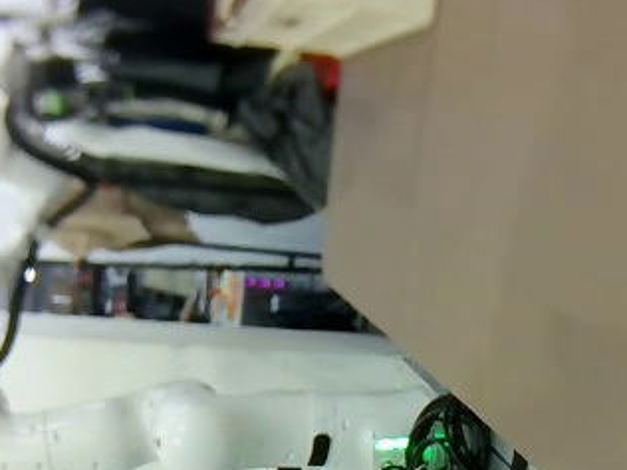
Comparing how far pixel x=624, y=260 and pixel x=118, y=238 are from the camera, the farther is pixel x=118, y=238.
Comparing how far pixel x=459, y=169 and pixel x=237, y=68 are from the camera, the farther is pixel x=237, y=68.
Comparing how far pixel x=445, y=217 and pixel x=272, y=383 are from the camera, the farther is pixel x=272, y=383.
The distance from the camera to pixel x=201, y=306 is 2.45 m.
The vector from pixel x=459, y=169 to pixel x=624, y=260 has a length of 0.27 m.
